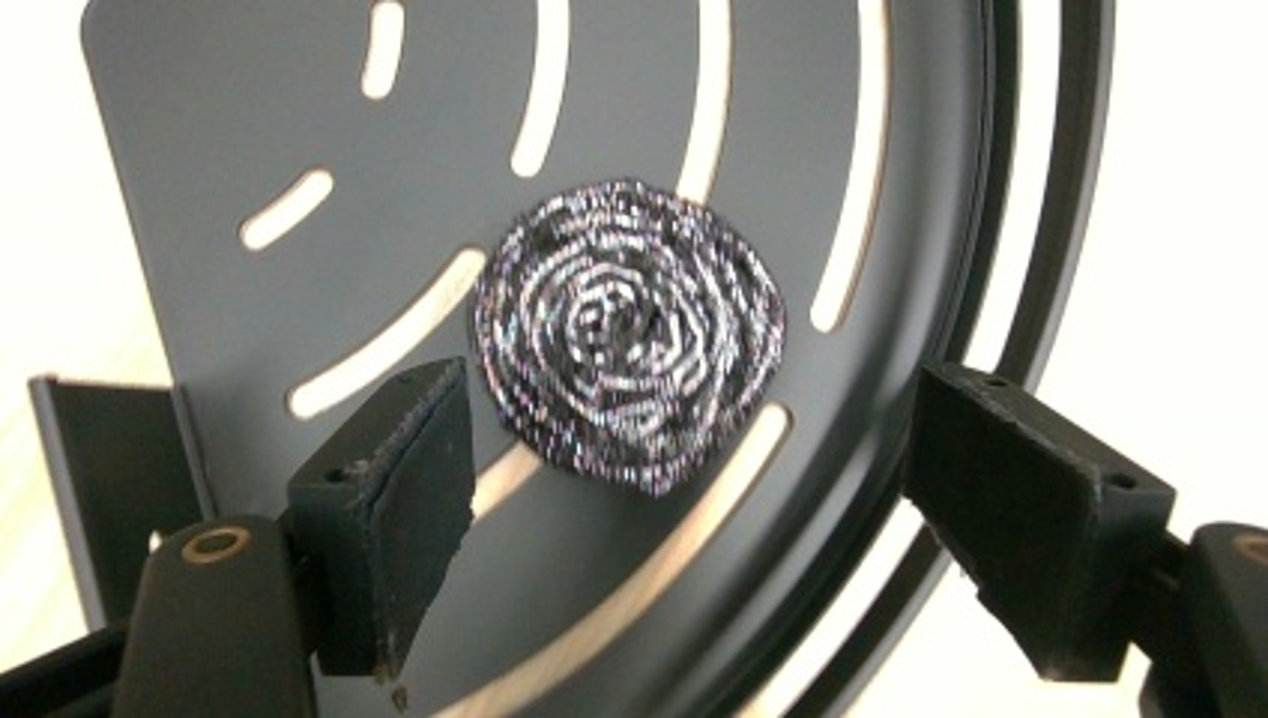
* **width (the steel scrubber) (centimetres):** 5.5
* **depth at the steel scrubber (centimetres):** 11.4
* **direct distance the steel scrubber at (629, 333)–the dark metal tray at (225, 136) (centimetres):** 11.6
